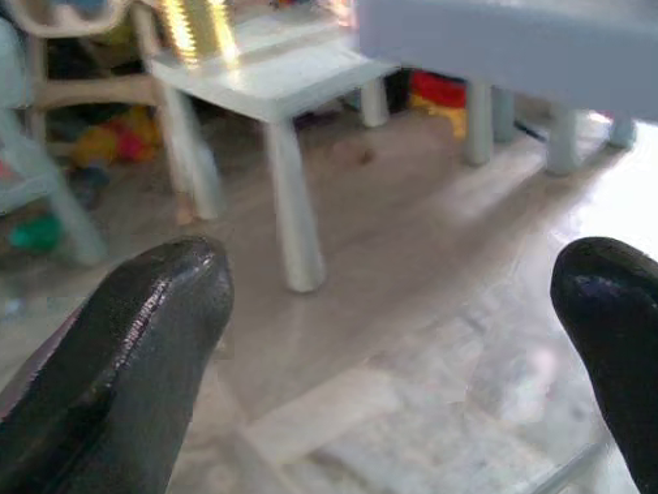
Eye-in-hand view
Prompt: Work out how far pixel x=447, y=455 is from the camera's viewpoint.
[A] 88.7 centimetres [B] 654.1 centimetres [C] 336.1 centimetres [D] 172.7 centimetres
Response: [A] 88.7 centimetres

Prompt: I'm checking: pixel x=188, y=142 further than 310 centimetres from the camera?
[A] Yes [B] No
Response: [B] No

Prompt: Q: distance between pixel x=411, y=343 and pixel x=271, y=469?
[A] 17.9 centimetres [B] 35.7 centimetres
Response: [B] 35.7 centimetres

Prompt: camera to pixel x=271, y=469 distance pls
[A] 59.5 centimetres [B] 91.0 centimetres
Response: [B] 91.0 centimetres

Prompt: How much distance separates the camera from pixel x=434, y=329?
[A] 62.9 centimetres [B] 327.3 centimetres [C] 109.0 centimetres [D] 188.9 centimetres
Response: [C] 109.0 centimetres

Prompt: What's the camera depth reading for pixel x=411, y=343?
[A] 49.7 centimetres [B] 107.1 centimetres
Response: [B] 107.1 centimetres

